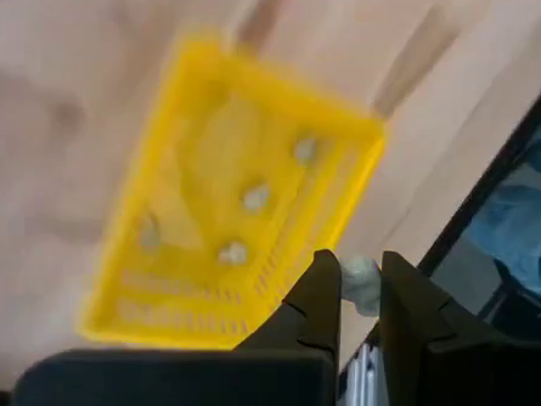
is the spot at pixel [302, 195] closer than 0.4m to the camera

Yes.

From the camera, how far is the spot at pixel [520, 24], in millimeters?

278

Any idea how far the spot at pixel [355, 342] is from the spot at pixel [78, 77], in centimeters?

29.2

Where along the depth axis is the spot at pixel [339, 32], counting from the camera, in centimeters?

24.1

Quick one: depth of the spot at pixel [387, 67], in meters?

0.259

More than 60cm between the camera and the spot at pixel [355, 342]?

No.

